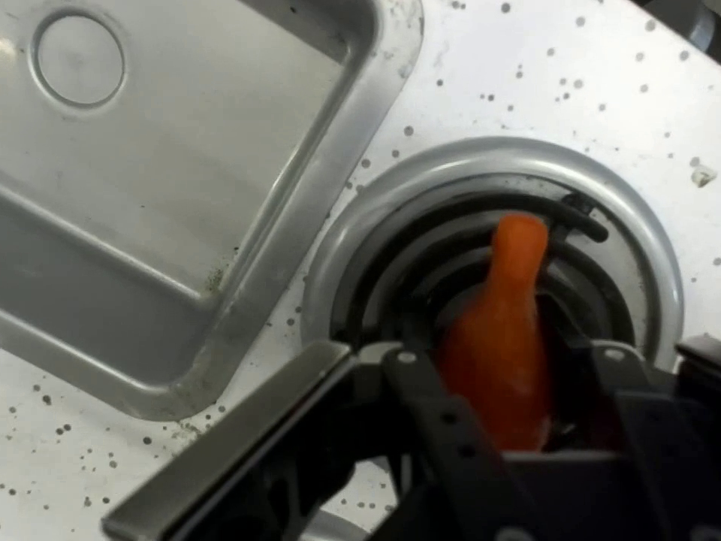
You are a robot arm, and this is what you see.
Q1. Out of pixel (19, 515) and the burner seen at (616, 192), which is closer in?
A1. The burner seen at (616, 192)

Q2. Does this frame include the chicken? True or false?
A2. True

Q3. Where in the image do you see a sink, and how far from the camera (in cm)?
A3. (173, 369), 20.7 centimeters

